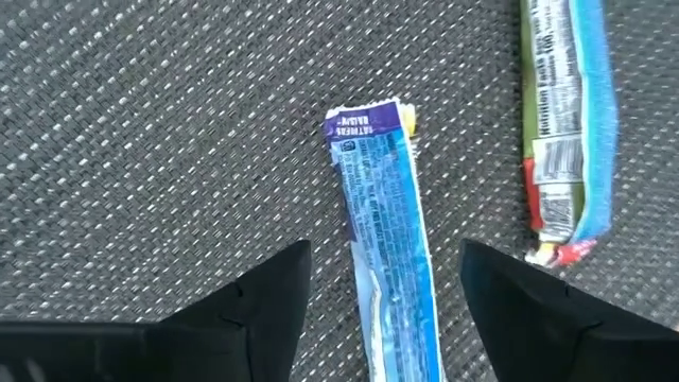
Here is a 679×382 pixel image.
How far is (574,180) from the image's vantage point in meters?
0.130

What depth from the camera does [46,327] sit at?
3.5 centimetres

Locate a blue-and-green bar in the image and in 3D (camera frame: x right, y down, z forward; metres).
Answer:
(567, 117), at (0.085, -0.030, 0.129)

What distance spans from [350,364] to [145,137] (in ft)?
0.398

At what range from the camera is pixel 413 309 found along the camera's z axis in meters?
0.121

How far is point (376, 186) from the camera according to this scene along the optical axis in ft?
0.391

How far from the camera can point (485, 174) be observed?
146 millimetres

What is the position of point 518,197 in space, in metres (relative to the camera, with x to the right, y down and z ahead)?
(0.076, 0.001, 0.148)

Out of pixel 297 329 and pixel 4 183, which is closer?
pixel 297 329

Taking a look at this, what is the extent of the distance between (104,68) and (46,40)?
0.069ft

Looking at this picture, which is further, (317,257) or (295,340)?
(317,257)

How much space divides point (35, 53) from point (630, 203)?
250 mm

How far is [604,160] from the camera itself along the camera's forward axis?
0.128 meters

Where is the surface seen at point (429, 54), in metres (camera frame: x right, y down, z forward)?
(0.035, -0.058, 0.140)

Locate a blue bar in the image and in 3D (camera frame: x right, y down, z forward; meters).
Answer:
(384, 229), at (0.015, 0.012, 0.120)

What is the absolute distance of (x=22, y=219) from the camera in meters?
0.125

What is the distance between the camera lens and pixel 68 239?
0.127 metres

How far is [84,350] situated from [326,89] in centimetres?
11.8
